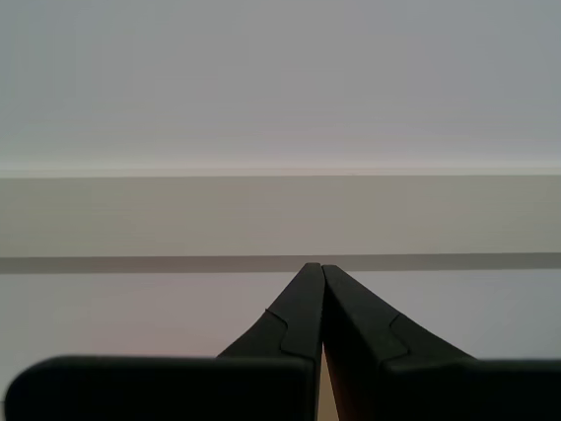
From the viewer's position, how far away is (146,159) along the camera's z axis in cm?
43.0

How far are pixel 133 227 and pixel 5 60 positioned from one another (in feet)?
0.695

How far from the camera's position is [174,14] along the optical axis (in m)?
0.375

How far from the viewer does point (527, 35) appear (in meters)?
0.387

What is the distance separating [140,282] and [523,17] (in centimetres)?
52.2

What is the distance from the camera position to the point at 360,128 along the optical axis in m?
0.421

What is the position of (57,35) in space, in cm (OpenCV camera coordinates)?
(-22.0, -17.2, 38.0)

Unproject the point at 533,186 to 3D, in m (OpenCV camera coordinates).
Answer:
(0.291, -0.027, 0.444)

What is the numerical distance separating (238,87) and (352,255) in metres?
0.237

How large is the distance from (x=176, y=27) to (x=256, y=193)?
190 millimetres

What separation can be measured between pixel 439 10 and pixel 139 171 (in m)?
0.354

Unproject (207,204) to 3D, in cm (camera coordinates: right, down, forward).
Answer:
(-8.4, -0.7, 45.1)

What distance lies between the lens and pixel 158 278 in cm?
50.0

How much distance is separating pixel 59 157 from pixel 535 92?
0.515m

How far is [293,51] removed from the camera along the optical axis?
390mm

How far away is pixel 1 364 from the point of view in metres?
0.552

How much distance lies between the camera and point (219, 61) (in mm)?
392

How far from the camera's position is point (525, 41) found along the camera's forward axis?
1.278 feet
